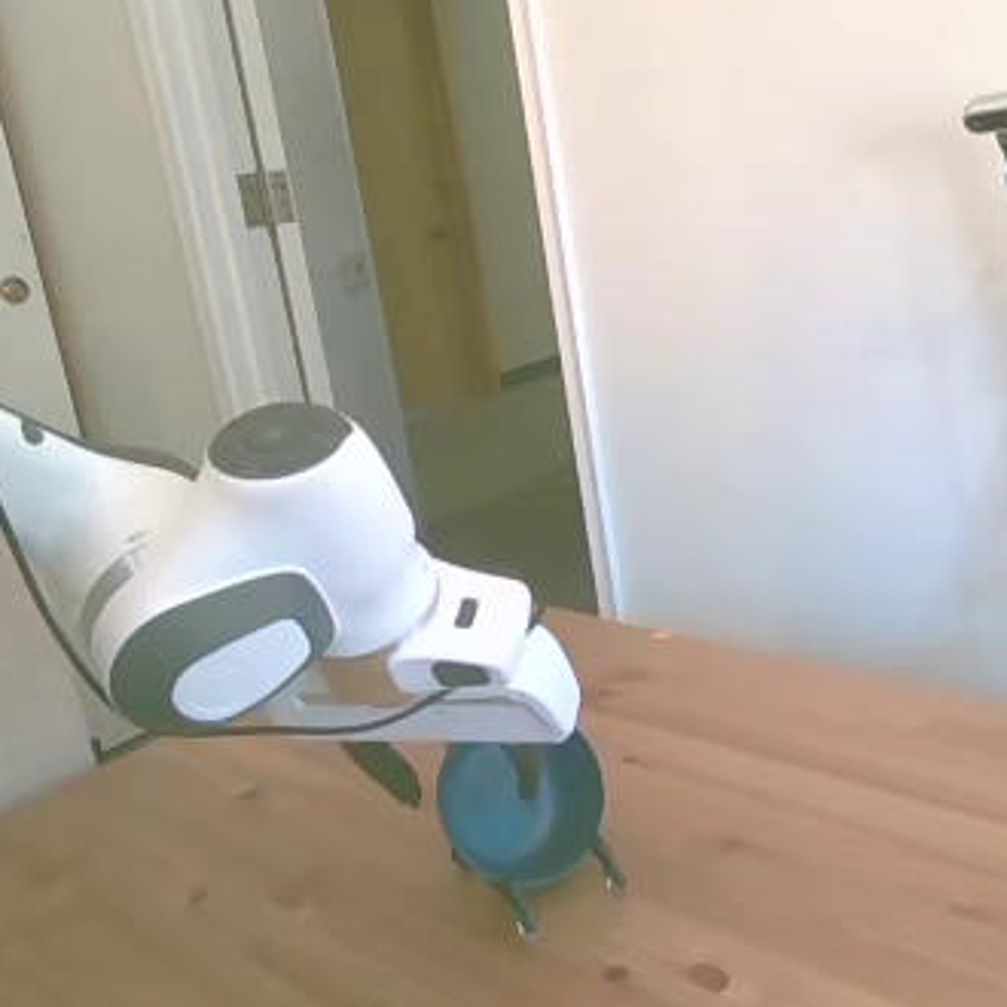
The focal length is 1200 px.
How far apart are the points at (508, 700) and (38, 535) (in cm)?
27.5
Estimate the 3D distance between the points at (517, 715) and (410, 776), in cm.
14.8
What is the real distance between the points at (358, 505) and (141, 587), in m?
0.11
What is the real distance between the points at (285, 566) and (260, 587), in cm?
1.6
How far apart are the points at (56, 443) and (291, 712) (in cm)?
22.8
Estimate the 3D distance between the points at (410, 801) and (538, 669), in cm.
19.7
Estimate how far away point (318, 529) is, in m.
0.60
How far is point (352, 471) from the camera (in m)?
0.61
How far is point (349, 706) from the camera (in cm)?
74.7
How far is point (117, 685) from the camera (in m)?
0.58
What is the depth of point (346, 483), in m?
0.60
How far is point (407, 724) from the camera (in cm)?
75.2
